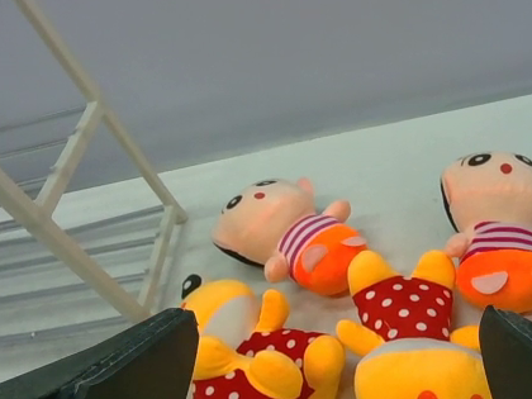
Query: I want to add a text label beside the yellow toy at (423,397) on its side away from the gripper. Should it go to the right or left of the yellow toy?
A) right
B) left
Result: A)
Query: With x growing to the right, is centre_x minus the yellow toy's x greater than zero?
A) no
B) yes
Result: A)
